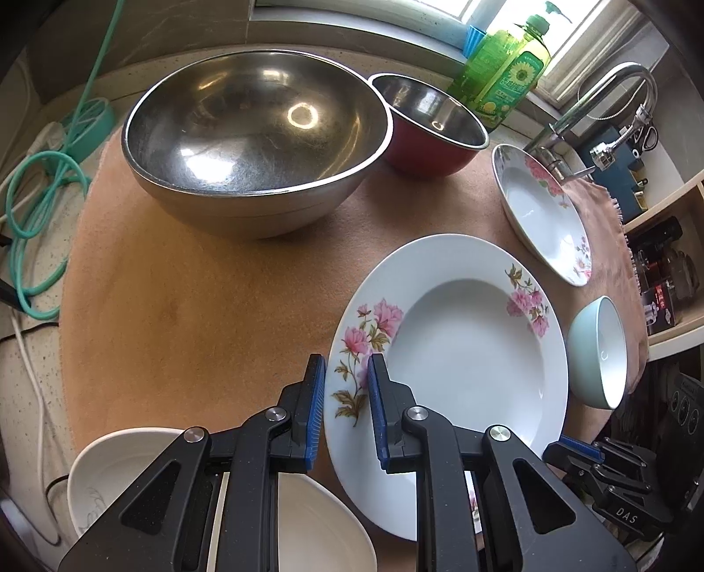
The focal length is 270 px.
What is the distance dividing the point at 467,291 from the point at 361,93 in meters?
0.145

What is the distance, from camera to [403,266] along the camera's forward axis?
0.148 m

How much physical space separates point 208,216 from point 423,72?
0.409 m

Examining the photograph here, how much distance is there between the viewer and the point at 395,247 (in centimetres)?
18.1

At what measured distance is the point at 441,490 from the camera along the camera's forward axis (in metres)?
0.048

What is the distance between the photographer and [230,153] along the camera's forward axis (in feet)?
0.447

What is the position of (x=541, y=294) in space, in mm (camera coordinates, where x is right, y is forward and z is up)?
(156, 176, -1)

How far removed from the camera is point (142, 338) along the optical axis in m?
0.121

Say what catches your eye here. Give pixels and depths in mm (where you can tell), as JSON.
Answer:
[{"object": "large floral plate", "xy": [462, 352], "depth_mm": 162}, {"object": "cream dish", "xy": [132, 475]}, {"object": "big steel bowl", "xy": [255, 141], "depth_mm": 142}, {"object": "red bowl", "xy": [431, 128]}]

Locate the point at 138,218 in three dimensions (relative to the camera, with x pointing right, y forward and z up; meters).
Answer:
(-0.140, 0.137, 0.050)

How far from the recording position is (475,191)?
0.233 metres

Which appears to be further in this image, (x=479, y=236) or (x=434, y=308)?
(x=479, y=236)

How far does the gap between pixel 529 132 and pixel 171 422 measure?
73.7cm

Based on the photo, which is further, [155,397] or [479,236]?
[479,236]

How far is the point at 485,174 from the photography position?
25.3 cm

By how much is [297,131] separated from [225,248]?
0.284ft

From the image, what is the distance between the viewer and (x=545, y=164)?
0.303m

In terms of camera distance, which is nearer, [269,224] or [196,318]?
[269,224]
